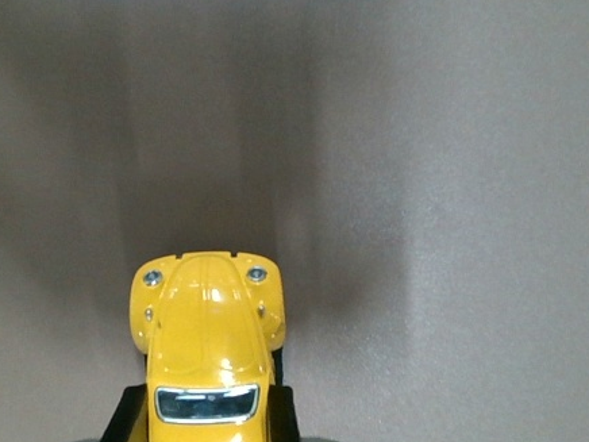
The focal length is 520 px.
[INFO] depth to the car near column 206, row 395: 13.6cm.
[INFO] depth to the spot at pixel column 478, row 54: 15.7cm.
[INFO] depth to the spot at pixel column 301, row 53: 15.7cm.
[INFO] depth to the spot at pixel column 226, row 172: 16.5cm.
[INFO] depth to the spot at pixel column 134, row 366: 17.9cm.
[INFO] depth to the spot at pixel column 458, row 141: 16.2cm.
